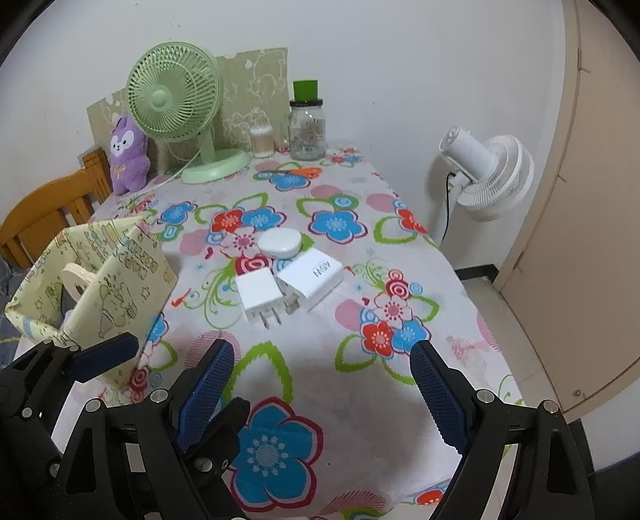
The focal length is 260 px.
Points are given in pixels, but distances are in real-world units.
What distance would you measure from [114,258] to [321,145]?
18.85 inches

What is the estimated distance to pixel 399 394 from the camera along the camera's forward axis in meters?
0.181

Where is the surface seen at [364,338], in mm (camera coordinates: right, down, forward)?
(40, 72, 223)

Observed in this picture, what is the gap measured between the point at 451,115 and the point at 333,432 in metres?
0.851

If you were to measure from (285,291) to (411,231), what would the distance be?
0.203 metres

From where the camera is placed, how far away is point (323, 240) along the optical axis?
0.329 m

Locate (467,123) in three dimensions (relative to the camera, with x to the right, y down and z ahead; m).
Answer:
(0.476, -0.455, 0.646)

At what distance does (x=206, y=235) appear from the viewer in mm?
350

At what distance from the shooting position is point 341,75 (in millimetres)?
537

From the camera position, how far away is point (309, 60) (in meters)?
0.500

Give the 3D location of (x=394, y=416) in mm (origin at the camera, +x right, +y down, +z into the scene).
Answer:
(59, 122, 168)

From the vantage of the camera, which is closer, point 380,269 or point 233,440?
point 233,440

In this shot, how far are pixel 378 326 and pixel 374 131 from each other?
615mm

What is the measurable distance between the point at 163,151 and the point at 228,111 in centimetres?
21.7

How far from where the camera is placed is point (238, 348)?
217 mm

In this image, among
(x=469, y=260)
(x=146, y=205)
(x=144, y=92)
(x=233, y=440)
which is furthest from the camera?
(x=469, y=260)

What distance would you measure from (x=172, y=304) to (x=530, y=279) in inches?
53.39

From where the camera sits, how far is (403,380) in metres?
0.190

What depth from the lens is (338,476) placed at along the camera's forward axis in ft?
0.439

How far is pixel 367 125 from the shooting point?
0.641m

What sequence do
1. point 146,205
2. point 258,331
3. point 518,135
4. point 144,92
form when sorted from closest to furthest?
point 258,331 → point 144,92 → point 146,205 → point 518,135

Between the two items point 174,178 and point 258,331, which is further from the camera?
point 174,178

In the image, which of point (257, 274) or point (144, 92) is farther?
point (144, 92)
